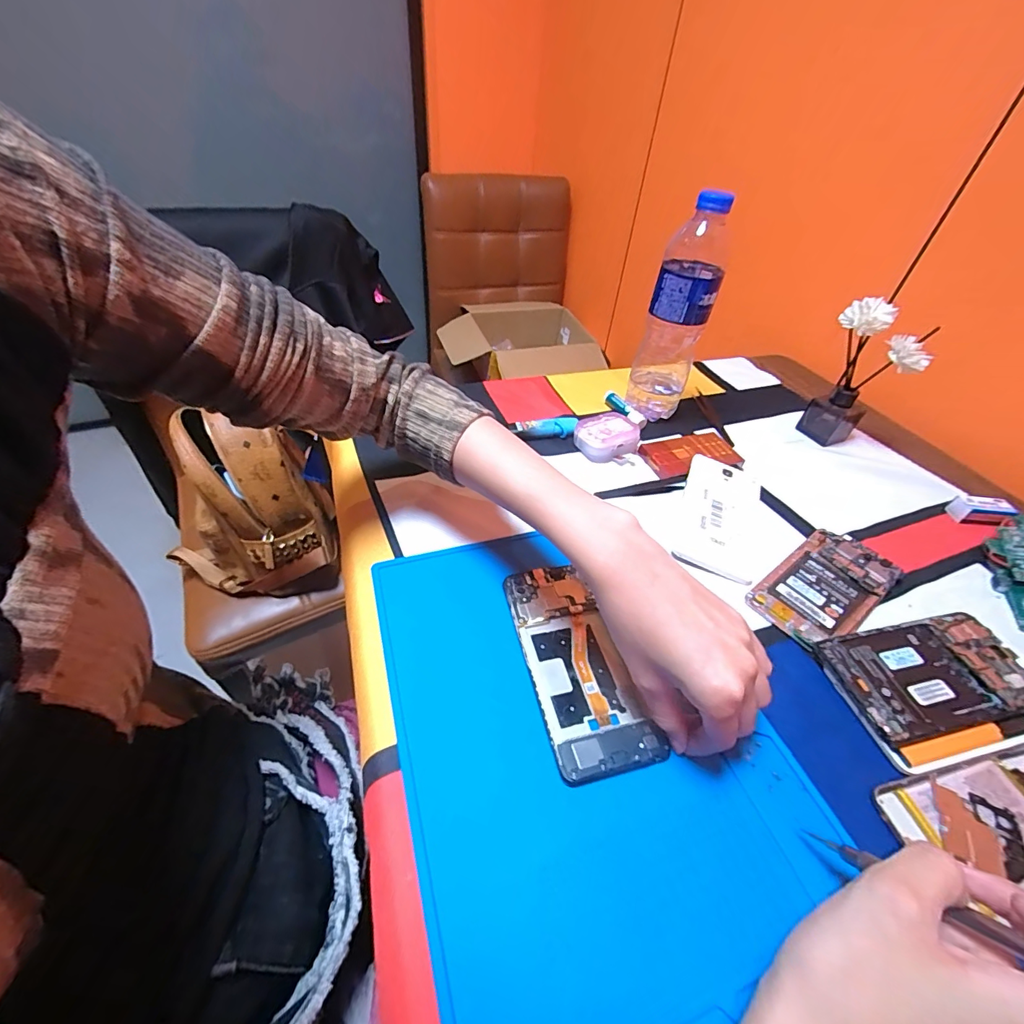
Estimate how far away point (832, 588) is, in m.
0.37
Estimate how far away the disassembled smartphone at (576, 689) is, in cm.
31.2
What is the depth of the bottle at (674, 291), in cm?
49.8
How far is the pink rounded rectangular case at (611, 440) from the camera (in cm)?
49.5
